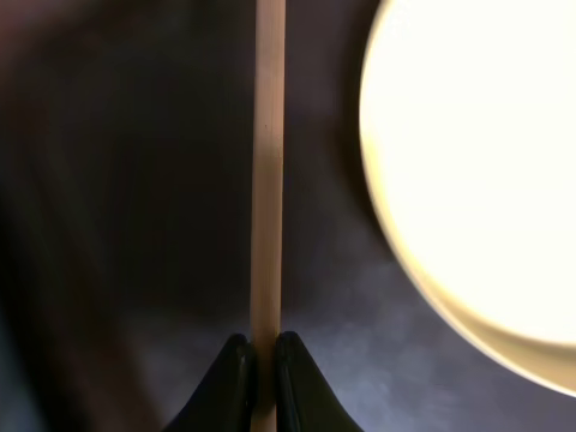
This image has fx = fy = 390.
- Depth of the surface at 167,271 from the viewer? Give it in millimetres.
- About 147 millimetres.
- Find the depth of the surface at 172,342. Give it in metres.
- About 0.145 metres.
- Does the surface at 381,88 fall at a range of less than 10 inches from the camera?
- Yes.
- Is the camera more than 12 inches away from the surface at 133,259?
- No.
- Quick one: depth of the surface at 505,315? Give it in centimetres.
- About 15.6 centimetres.
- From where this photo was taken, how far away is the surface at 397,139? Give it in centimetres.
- About 15.6 centimetres.
